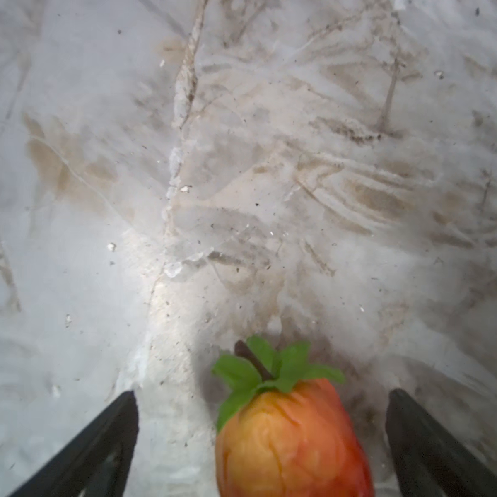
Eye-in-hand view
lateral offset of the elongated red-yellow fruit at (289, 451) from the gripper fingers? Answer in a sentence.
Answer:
Relative to the jaws, the side-to-side position of the elongated red-yellow fruit at (289, 451) is 0.8 cm right.
